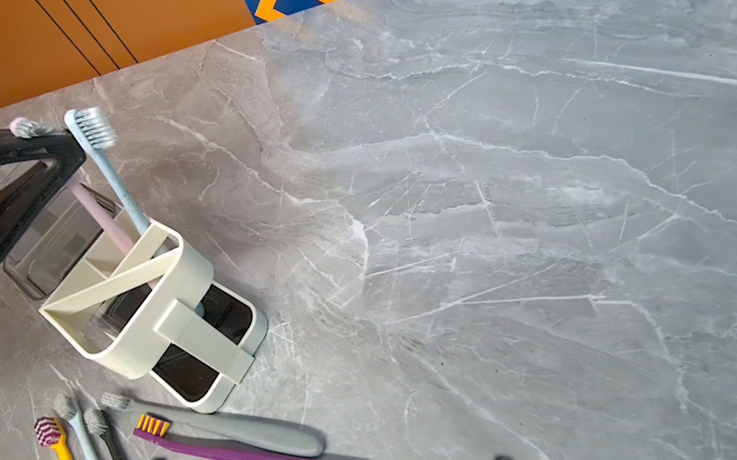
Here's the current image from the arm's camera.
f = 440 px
[request] how much deeper in the frame is the spot at (164, 119) than the spot at (445, 307)
A. 8.4 inches
B. 18.2 inches
C. 85.8 inches
D. 39.5 inches
[reply] A.
[request] is the camera less than 17 inches away from the spot at (672, 109)
A. Yes
B. No
[reply] A.
[request] What is the true 3D distance from the spot at (440, 392) to the spot at (664, 202)?
A. 7.5 inches
B. 4.2 inches
[reply] A.
